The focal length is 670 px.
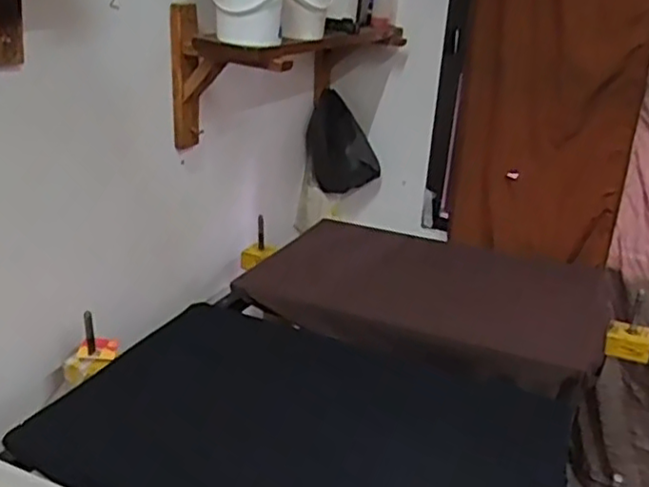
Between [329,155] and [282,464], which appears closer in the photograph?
[282,464]

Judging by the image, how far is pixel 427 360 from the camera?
1.024 meters

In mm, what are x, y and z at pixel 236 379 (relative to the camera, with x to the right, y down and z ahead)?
(-140, 217, 1068)

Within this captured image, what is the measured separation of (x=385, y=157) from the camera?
5.317 ft

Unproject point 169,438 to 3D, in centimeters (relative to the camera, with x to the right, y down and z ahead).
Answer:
(-24.2, 30.6, 105.1)

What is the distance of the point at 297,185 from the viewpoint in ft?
5.583

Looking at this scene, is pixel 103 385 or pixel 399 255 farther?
pixel 399 255

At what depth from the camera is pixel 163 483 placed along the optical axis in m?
1.032

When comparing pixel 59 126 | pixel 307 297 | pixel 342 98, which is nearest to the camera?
pixel 59 126

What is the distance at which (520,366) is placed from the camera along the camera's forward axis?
3.349 feet

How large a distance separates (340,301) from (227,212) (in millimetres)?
346

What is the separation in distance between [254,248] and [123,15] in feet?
1.716

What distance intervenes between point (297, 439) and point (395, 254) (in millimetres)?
423

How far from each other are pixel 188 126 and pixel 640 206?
39.28 inches

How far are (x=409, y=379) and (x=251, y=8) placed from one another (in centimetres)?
62.0

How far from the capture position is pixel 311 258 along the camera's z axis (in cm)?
124.9

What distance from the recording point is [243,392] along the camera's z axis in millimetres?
1064

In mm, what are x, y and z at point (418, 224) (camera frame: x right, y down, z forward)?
(238, -47, 1705)

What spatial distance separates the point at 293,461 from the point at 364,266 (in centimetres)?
40.1

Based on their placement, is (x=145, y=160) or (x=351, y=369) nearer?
(x=351, y=369)

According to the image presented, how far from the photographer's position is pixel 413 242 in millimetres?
1342

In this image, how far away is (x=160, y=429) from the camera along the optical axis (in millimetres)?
1053

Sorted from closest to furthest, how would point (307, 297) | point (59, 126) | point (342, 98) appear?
point (59, 126) → point (307, 297) → point (342, 98)
